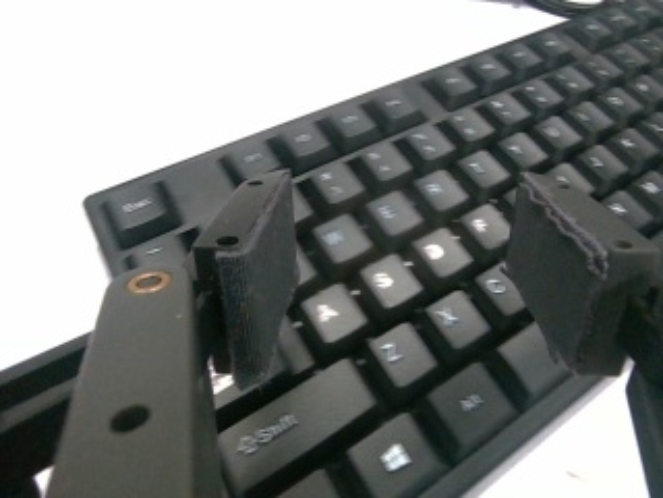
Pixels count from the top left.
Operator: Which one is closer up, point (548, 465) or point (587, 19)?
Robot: Point (548, 465).
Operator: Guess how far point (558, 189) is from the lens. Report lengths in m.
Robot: 0.096 metres.
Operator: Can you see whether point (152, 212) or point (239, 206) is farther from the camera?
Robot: Point (152, 212).
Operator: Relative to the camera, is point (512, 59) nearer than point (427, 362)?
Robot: No.
